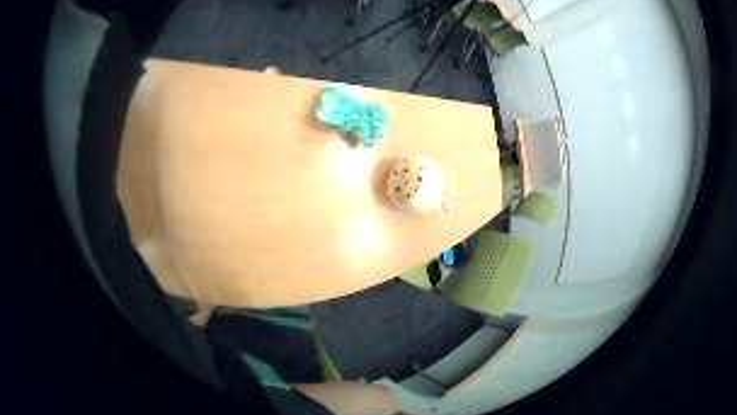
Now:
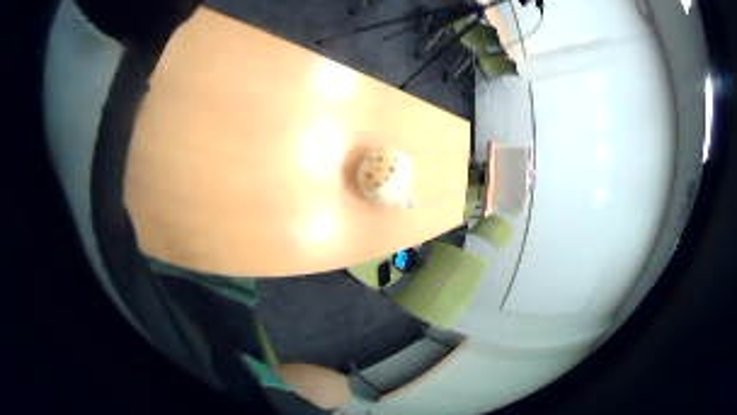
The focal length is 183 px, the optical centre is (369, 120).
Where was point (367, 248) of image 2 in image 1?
[411, 258]
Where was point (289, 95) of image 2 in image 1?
[304, 128]
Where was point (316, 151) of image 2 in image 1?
[342, 176]
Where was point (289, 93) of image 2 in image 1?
[303, 126]
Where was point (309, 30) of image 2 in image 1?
[312, 51]
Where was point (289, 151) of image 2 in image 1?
[316, 181]
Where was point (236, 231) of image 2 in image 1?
[280, 265]
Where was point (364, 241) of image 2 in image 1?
[406, 251]
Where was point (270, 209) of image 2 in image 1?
[309, 239]
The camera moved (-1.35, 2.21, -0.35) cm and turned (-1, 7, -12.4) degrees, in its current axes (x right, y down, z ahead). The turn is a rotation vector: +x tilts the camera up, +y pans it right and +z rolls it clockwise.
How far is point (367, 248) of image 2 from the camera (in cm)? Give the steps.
Match in image 1: (411, 258)
Lens distortion: too large to triangulate
Depth ≈ 36.4 cm
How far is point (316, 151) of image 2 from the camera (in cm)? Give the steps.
Match in image 1: (342, 176)
Lens distortion: small
Corrected for the turn = (342, 176) rotated by (1, -7, 12.4) degrees = (307, 164)
Disparity in y = 164 − 151 = 13 px
Pixels from centre = 164 − 120 = 44 px
Depth = (focal length × move down − pixels from centre × move ahead) ÷ disparity = (183 × 2.21 − 44 × (-0.35)) ÷ 13 = (404.43 − (-15.4)) ÷ 13 = 419.83 ÷ 13 = 32.3 cm
